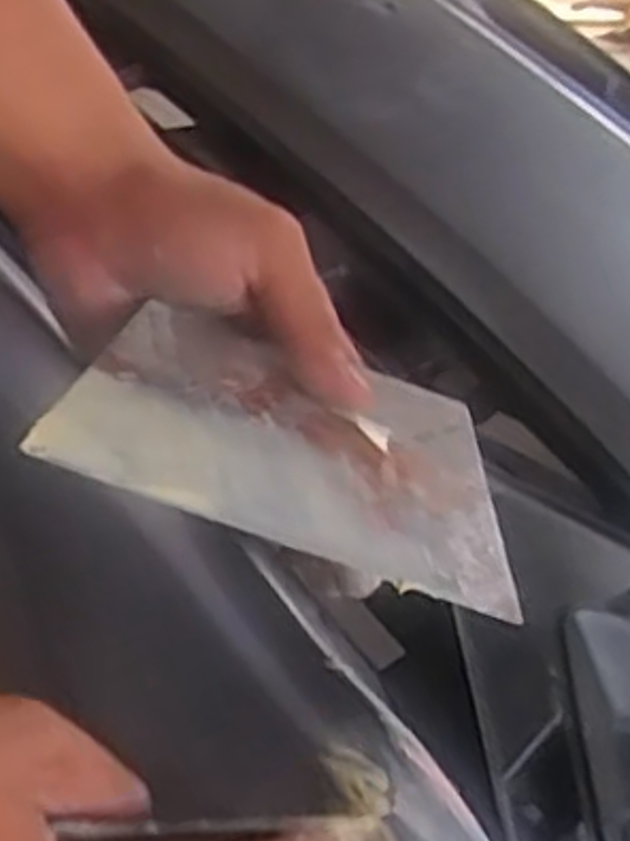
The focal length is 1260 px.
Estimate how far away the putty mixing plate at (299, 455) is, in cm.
38.3
